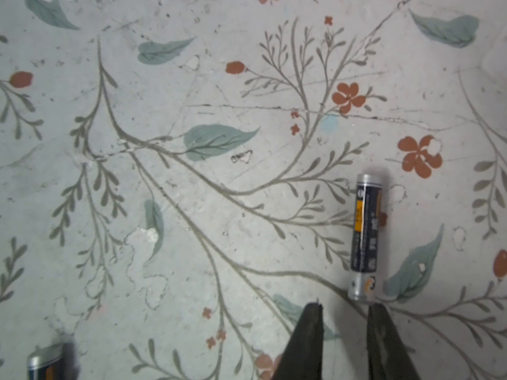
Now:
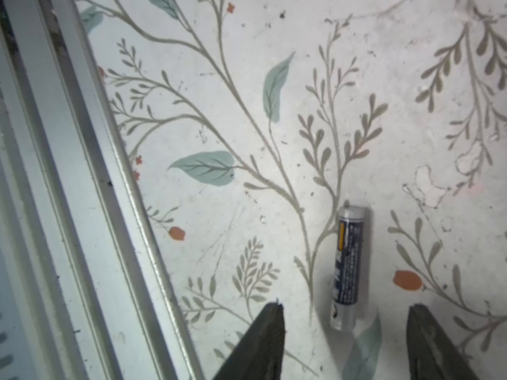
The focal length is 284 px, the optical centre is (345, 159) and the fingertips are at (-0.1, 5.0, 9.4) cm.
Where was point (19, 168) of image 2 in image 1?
out of view
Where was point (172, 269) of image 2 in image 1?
out of view
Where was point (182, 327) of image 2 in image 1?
out of view
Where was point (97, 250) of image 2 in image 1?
out of view
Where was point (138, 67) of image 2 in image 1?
out of view
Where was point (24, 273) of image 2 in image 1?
out of view
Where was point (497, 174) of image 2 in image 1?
[118, 293]
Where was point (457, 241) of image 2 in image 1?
[92, 362]
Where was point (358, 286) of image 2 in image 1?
out of view
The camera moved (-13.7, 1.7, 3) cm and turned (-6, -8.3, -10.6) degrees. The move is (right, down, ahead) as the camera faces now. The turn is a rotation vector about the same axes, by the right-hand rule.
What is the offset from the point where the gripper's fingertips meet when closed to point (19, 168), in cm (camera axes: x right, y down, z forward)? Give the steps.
Match in image 1: out of view, so can't triangulate
Depth by eye ≈ 15.2 cm
Right of the camera ≈ -17.6 cm
Down from the camera ≈ 0.5 cm
From the fingertips = (right, down, depth) - fingertips = (-17.6, 0.5, 15.2) - (-0.1, 5.0, 9.4) = (-17.5, -4.5, 5.8) cm
If I closed now, would that point be between the fingertips? no
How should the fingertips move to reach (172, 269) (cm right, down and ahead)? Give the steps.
Match in image 1: out of view, so can't triangulate
Depth by eye ≈ 13.1 cm
Right of the camera ≈ -8.0 cm
Down from the camera ≈ 4.8 cm
From the fingertips = (right, down, depth) - fingertips = (-8.0, 4.8, 13.1) - (-0.1, 5.0, 9.4) = (-7.9, -0.2, 3.7) cm
If I closed now, would that point be between the fingertips? no
